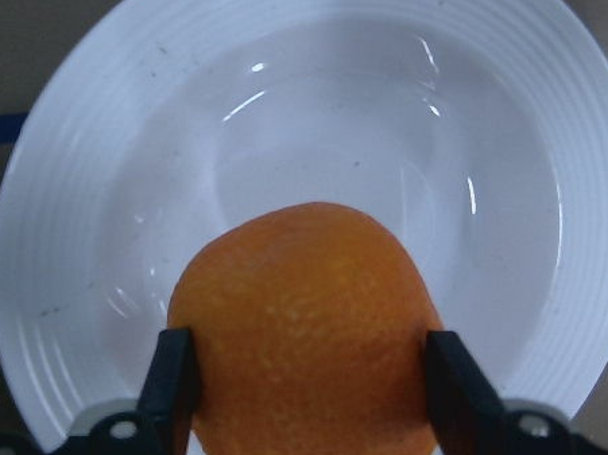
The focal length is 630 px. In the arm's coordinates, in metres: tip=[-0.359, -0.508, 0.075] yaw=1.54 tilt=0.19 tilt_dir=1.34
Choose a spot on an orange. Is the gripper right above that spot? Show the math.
Orange: pixel (305, 306)
Spot straight below the gripper: (305, 365)
Error right in the image ~ -0.003 m
Error up in the image ~ 0.021 m
Image right, in the arm's axes = (cos(yaw), sin(yaw)) = (cos(1.54), sin(1.54)) = (0.031, 1.000)
Image up, in the arm's axes = (-sin(yaw), cos(yaw)) = (-1.000, 0.031)
Move = error right * image right + error up * image up = -0.003 * (0.031, 1.000) + 0.021 * (-1.000, 0.031) = (-0.021, -0.002) m
Target = tip + move = (-0.359, -0.508) + (-0.021, -0.002) = (-0.380, -0.510) m
Distance to move = sqrt((-0.021)**2 + (-0.002)**2) = 0.021 m
Lined up (within 0.02 m)? 0.021 >= 0.02, so no
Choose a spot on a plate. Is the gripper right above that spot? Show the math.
Plate: pixel (368, 63)
Spot straight below the gripper: (305, 365)
Error right in the image ~ 0.037 m
Error up in the image ~ 0.075 m
Image right, in the arm's axes = (cos(yaw), sin(yaw)) = (cos(1.54), sin(1.54)) = (0.031, 1.000)
Image up, in the arm's axes = (-sin(yaw), cos(yaw)) = (-1.000, 0.031)
Move = error right * image right + error up * image up = 0.037 * (0.031, 1.000) + 0.075 * (-1.000, 0.031) = (-0.074, 0.039) m
Target = tip + move = (-0.359, -0.508) + (-0.074, 0.039) = (-0.433, -0.469) m
Distance to move = sqrt((-0.074)**2 + 0.039**2) = 0.084 m
Lined up (within 0.02 m)? 0.084 >= 0.02, so no
